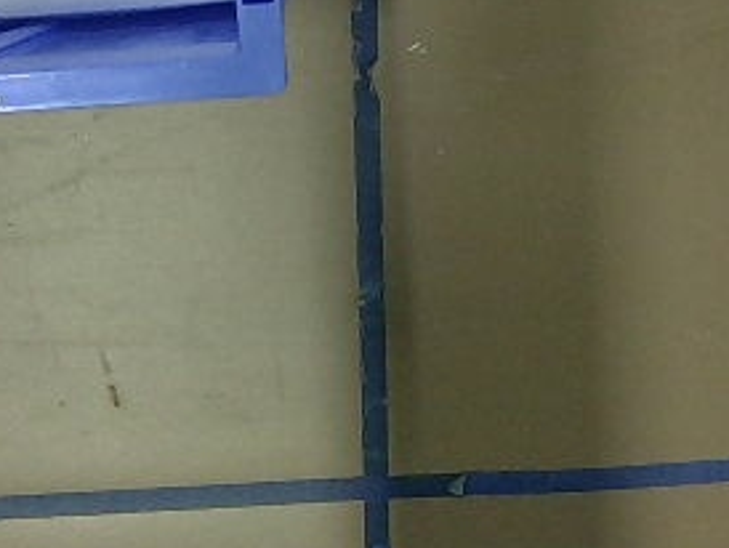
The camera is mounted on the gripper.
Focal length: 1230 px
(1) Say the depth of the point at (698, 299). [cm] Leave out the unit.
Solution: 49.1
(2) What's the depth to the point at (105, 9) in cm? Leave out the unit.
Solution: 42.8
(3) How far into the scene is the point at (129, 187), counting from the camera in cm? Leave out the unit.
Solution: 47.0
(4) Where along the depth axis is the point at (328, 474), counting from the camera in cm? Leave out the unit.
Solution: 50.8
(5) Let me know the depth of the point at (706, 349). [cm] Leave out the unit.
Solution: 49.7
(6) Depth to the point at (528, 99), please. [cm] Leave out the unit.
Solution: 46.4
